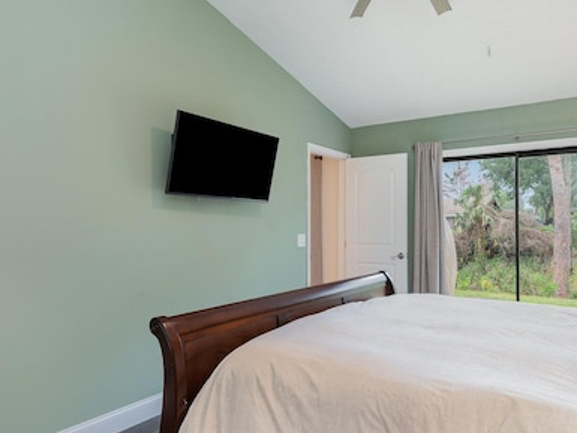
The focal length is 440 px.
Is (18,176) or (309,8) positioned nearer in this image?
(18,176)

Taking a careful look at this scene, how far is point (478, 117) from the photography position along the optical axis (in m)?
4.21

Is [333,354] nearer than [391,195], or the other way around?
[333,354]

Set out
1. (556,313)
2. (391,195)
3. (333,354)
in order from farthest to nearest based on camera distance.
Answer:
(391,195)
(556,313)
(333,354)

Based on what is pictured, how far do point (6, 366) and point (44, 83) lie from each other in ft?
4.77

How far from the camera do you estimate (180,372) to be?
5.28ft

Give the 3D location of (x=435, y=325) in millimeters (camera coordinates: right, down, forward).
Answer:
(654, 483, 1872)

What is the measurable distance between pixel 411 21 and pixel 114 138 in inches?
86.5

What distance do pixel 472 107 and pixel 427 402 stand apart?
3692 millimetres

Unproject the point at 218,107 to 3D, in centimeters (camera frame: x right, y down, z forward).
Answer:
(-52, -84, 342)

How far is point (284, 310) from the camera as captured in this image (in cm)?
207

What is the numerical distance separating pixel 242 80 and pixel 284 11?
641mm

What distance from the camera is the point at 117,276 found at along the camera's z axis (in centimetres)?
279

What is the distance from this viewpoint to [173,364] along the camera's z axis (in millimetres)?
1599

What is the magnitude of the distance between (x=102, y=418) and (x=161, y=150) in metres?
1.68

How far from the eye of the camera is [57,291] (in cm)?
252

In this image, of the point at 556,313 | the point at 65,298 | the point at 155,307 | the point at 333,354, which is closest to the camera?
the point at 333,354

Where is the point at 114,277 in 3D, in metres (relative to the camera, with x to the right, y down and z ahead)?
(-1.03, 0.37, 2.78)

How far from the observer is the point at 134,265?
288 cm

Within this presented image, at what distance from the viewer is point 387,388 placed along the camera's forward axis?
125 centimetres

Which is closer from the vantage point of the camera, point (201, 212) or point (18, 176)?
point (18, 176)

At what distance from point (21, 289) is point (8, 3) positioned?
1.43 metres

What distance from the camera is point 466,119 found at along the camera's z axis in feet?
14.0
